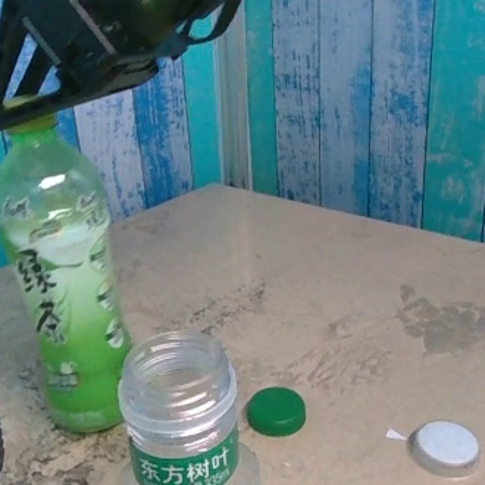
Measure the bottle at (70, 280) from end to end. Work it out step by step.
Real span ~ 20.1 cm
Edges: (26, 123), (111, 425)
Span in the image = sqrt((111 - 26)**2 + (425 - 123)**2) = 314 px
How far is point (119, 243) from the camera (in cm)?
69.4
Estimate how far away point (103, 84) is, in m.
0.282
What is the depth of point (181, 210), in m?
0.792
